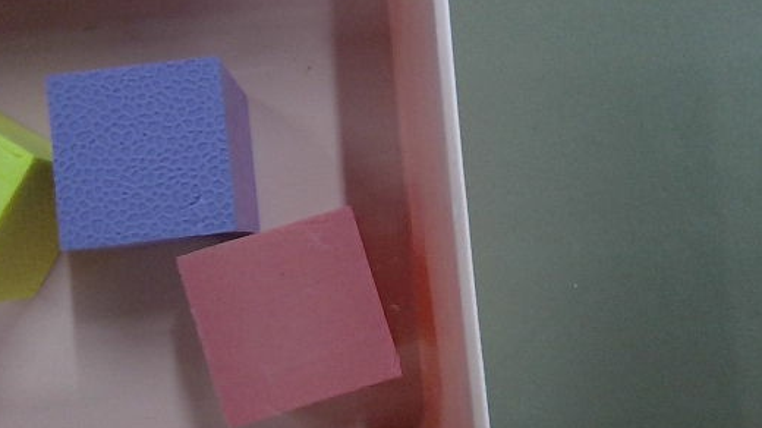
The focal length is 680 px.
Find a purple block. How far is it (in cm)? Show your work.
Location: (151, 139)
Opposite edges: (141, 64), (160, 239)
Span in pixels = sqrt((160 - 141)^2 + (239 - 64)^2) = 176 px
Actual span ≈ 6.1 cm
Depth = focal length * actual span / span in pixels = 680 * 6.1 / 176 = 23.6 cm
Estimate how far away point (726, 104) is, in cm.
29.2
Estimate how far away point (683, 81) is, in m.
0.292
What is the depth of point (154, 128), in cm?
23.3
